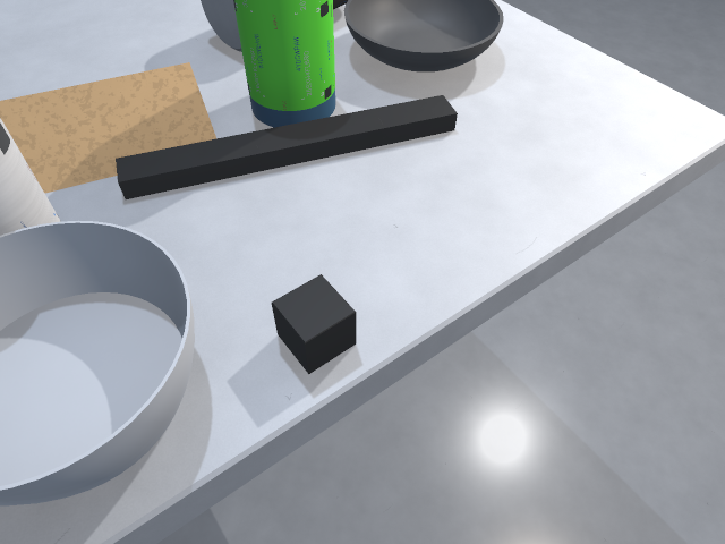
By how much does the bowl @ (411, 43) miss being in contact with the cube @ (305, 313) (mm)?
roughly 207 millimetres
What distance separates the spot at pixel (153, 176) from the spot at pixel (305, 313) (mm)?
roughly 149 millimetres
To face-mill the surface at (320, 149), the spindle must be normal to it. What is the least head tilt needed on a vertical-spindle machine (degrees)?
roughly 90°
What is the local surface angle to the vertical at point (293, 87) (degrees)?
roughly 0°
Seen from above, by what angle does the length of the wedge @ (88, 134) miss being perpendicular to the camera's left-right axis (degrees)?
roughly 66°
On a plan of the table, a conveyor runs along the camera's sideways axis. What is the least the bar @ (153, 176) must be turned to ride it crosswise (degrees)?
roughly 70°
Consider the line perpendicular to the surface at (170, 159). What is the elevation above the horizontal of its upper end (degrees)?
roughly 90°
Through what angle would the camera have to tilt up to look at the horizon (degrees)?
roughly 50°
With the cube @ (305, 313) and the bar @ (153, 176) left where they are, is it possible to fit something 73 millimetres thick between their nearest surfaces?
yes
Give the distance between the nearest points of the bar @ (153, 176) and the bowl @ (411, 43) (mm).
roughly 28 millimetres
